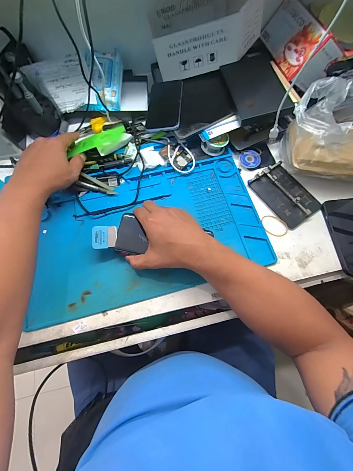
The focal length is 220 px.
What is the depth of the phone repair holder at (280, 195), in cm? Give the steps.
Edges: (261, 171), (308, 218)
True size across the line of sight ≈ 13.4 cm
Size in pixels = sqrt((308 - 261)^2 + (218 - 171)^2) = 66 px
Distance = focal length * true size / size in pixels = 220 * 13.4 / 66 = 44.7 cm
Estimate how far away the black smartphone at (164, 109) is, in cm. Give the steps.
Edges: (166, 81), (162, 130)
True size across the line of sight ≈ 10.7 cm
Size in pixels = sqrt((166 - 162)^2 + (130 - 81)^2) = 49 px
Distance = focal length * true size / size in pixels = 220 * 10.7 / 49 = 48.0 cm
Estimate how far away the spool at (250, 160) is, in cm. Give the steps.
Edges: (239, 159), (261, 159)
True size across the line of sight ≈ 4.8 cm
Size in pixels = 261 - 239 = 22 px
Distance = focal length * true size / size in pixels = 220 * 4.8 / 22 = 48.0 cm
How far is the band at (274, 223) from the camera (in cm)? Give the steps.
Edges: (261, 217), (285, 235)
True size across the line of sight ≈ 5.8 cm
Size in pixels = sqrt((285 - 261)^2 + (235 - 217)^2) = 30 px
Distance = focal length * true size / size in pixels = 220 * 5.8 / 30 = 42.5 cm
